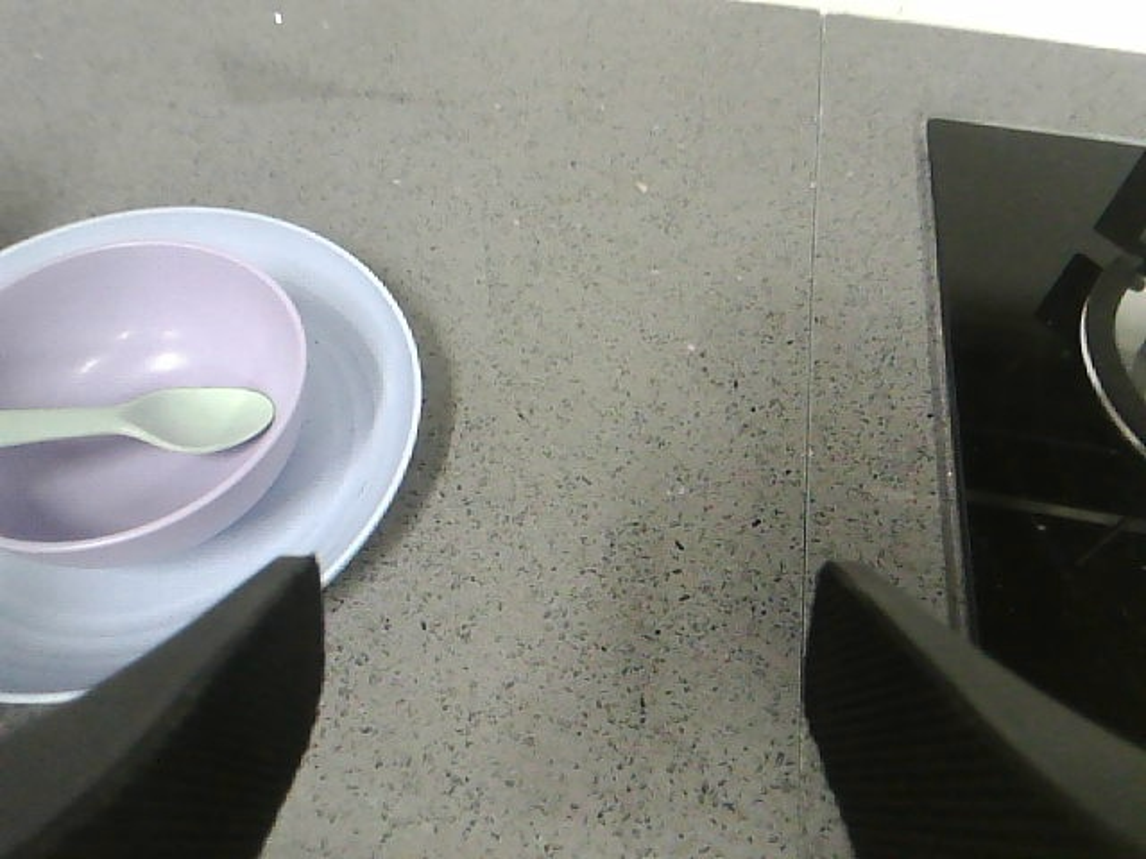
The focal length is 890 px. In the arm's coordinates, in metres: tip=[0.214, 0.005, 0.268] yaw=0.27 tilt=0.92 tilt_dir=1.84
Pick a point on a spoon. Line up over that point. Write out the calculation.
Spoon: at (172, 419)
Going straight down, the gripper lands at: (554, 810)
Offset right in the picture ≈ -0.150 m
Offset up in the picture ≈ 0.134 m
Picture right, in the arm's axes = (cos(yaw), sin(yaw)) = (cos(0.27), sin(0.27)) = (0.964, 0.267)
Picture up, in the arm's axes = (-sin(yaw), cos(yaw)) = (-0.267, 0.964)
Move = offset right × picture right + offset up × picture up = -0.150 × (0.964, 0.267) + 0.134 × (-0.267, 0.964) = (-0.180, 0.089) m
Goal = tip + move = (0.214, 0.005) + (-0.180, 0.089) = (0.034, 0.094) m
Length of the move = √((-0.180)² + 0.089²) = 0.201 m
Lined up before moving (within 0.02 m)? 0.201 ≥ 0.02, so no
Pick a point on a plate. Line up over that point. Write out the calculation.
Plate: at (74, 625)
Going straight down, the gripper lands at: (554, 810)
Offset right in the picture ≈ -0.172 m
Offset up in the picture ≈ 0.058 m
Picture right, in the arm's axes = (cos(yaw), sin(yaw)) = (cos(0.27), sin(0.27)) = (0.964, 0.267)
Picture up, in the arm's axes = (-sin(yaw), cos(yaw)) = (-0.267, 0.964)
Move = offset right × picture right + offset up × picture up = -0.172 × (0.964, 0.267) + 0.058 × (-0.267, 0.964) = (-0.181, 0.010) m
Goal = tip + move = (0.214, 0.005) + (-0.181, 0.010) = (0.033, 0.015) m
Length of the move = √((-0.181)² + 0.010²) = 0.181 m
Lined up before moving (within 0.02 m)? 0.181 ≥ 0.02, so no
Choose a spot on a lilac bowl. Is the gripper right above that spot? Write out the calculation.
Lilac bowl: at (104, 326)
Going straight down, the gripper lands at: (554, 810)
Offset right in the picture ≈ -0.187 m
Offset up in the picture ≈ 0.176 m
Picture right, in the arm's axes = (cos(yaw), sin(yaw)) = (cos(0.27), sin(0.27)) = (0.964, 0.267)
Picture up, in the arm's axes = (-sin(yaw), cos(yaw)) = (-0.267, 0.964)
Move = offset right × picture right + offset up × picture up = -0.187 × (0.964, 0.267) + 0.176 × (-0.267, 0.964) = (-0.227, 0.120) m
Goal = tip + move = (0.214, 0.005) + (-0.227, 0.120) = (-0.013, 0.125) m
Length of the move = √((-0.227)² + 0.120²) = 0.257 m
Lined up (within 0.02 m)? 0.257 ≥ 0.02, so no
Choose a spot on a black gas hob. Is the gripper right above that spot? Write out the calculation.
Black gas hob: at (1060, 473)
Going straight down, the gripper lands at: (554, 810)
Offset right in the picture ≈ 0.207 m
Offset up in the picture ≈ 0.132 m
Picture right, in the arm's axes = (cos(yaw), sin(yaw)) = (cos(0.27), sin(0.27)) = (0.964, 0.267)
Picture up, in the arm's axes = (-sin(yaw), cos(yaw)) = (-0.267, 0.964)
Move = offset right × picture right + offset up × picture up = 0.207 × (0.964, 0.267) + 0.132 × (-0.267, 0.964) = (0.164, 0.183) m
Goal = tip + move = (0.214, 0.005) + (0.164, 0.183) = (0.378, 0.188) m
Length of the move = √(0.164² + 0.183²) = 0.246 m
Lined up (within 0.02 m)? 0.246 ≥ 0.02, so no
